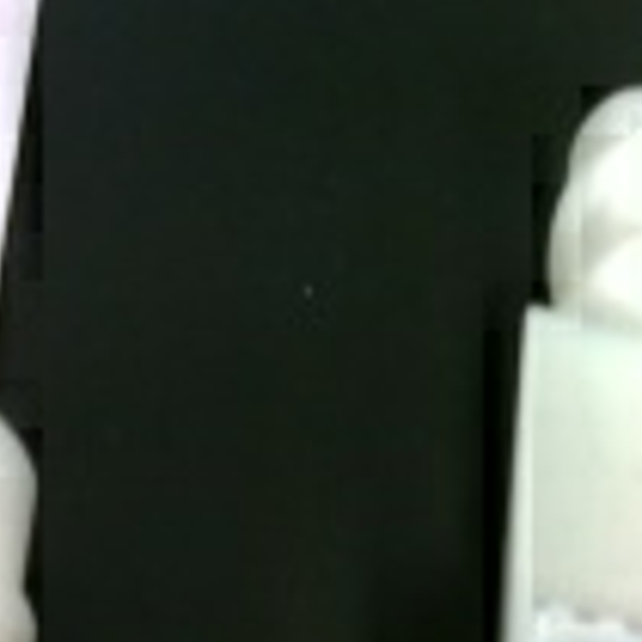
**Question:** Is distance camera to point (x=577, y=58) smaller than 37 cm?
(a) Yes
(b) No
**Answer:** (a) Yes

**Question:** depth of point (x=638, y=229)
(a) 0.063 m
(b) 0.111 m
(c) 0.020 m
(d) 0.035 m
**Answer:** (b) 0.111 m

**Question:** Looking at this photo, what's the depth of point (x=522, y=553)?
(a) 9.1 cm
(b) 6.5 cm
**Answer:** (a) 9.1 cm

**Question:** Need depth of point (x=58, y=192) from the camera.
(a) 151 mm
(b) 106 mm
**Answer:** (a) 151 mm

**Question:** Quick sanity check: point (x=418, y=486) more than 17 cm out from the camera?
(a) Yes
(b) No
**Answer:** (b) No

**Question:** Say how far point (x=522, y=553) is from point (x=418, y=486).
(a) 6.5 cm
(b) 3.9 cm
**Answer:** (b) 3.9 cm

